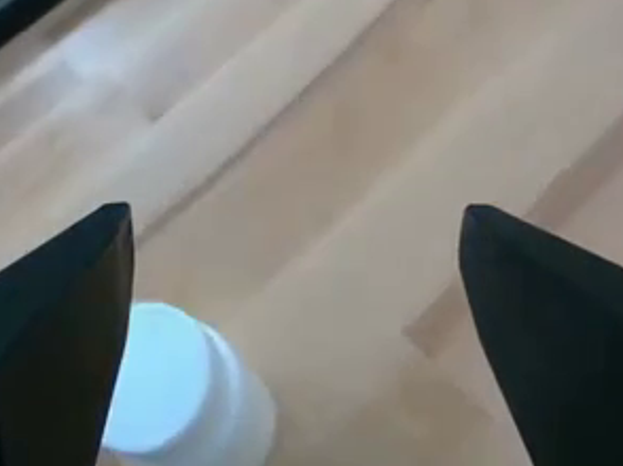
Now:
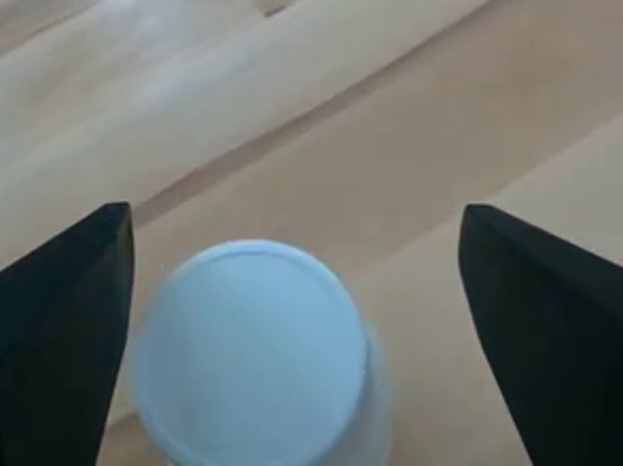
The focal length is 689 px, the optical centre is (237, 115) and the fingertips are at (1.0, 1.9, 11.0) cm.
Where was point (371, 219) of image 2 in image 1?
[244, 267]
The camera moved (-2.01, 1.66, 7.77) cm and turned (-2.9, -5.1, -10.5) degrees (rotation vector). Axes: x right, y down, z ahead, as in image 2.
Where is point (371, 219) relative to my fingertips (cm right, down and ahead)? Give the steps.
In image 1: (244, 267)
Lens distortion: small
Without the rotation = (244, 267) rotated by (2.9, 5.1, 10.5) degrees = (280, 236)
Disparity in x = 280 − 371 = -91 px
Pixels from centre = 280 − 237 = 43 px
Depth = (focal length × move right − pixels from centre × move ahead) ÷ disparity = (689 × (-2.01) − 43 × 7.77) ÷ (-91) = (-1384.89 − 334.11) ÷ (-91) = -1719 ÷ (-91) = 18.9 cm
Right of the camera = (x − centre x) × depth ÷ focal length = (371 − 237) × 18.9 ÷ 689 = 3.7 cm
Down from the camera = (y − centre y) × depth ÷ focal length = (219 − 115) × 18.9 ÷ 689 = 2.9 cm
Offset = (right, down, depth) − fingertips = (3.7, 2.9, 18.9) − (1.0, 1.9, 11.0) = (2.7, 1.0, 7.9) cm
Would closing now pinch that exact spot? no
